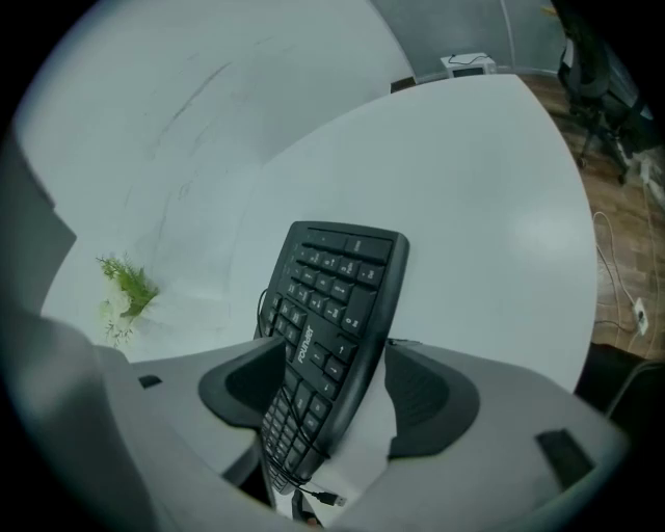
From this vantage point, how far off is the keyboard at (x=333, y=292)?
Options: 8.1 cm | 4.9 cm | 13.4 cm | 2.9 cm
13.4 cm
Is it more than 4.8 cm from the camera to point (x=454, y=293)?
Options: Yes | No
Yes
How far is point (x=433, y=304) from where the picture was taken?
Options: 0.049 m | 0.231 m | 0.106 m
0.106 m
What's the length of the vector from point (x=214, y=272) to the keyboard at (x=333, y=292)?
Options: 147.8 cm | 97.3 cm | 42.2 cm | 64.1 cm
42.2 cm
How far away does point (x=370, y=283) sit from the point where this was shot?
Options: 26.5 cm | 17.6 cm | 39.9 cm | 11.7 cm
11.7 cm
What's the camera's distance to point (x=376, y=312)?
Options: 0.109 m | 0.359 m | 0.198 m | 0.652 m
0.109 m
